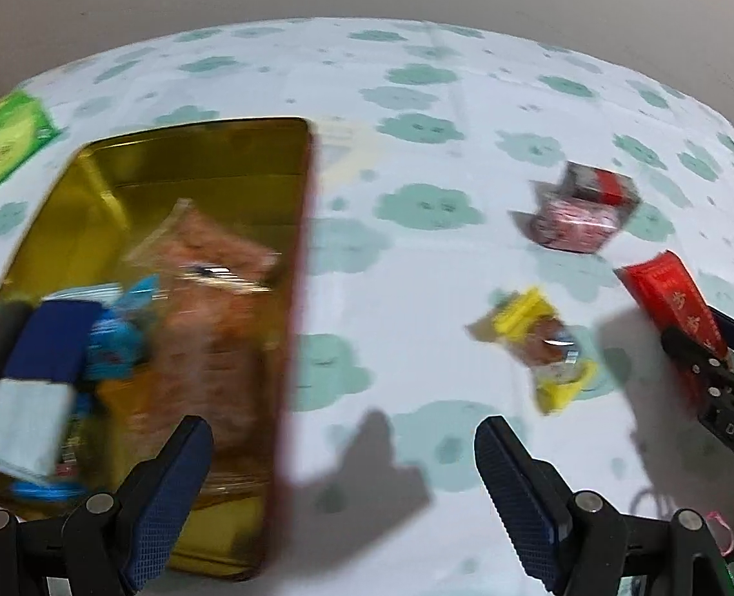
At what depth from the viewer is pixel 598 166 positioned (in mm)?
295

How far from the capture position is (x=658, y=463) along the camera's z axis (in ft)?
0.546

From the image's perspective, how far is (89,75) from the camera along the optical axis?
39.4cm

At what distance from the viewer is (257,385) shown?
0.150 metres

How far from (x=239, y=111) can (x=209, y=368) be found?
10.20 inches

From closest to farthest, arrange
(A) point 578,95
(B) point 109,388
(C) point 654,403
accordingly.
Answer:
1. (B) point 109,388
2. (C) point 654,403
3. (A) point 578,95

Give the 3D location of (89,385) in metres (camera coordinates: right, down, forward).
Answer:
(-0.143, 0.044, 0.167)

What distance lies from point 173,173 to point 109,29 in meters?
1.192

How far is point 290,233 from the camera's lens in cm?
23.7

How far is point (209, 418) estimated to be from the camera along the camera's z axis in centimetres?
13.6

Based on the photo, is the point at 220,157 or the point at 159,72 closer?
the point at 220,157

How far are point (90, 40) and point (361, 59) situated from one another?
1188mm

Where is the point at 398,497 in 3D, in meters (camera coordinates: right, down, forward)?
(0.015, 0.089, 0.162)

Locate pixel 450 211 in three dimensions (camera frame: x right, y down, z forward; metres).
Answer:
(0.054, -0.056, 0.251)

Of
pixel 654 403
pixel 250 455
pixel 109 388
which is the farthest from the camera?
pixel 654 403

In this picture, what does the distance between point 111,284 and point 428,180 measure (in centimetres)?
21.8

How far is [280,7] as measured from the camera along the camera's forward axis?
2.966ft

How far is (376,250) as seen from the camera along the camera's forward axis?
232mm

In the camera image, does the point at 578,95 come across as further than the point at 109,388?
Yes

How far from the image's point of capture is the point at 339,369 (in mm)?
193

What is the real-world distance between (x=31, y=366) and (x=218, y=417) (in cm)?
12.0

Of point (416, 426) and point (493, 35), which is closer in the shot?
point (416, 426)

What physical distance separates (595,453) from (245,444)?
0.562 ft
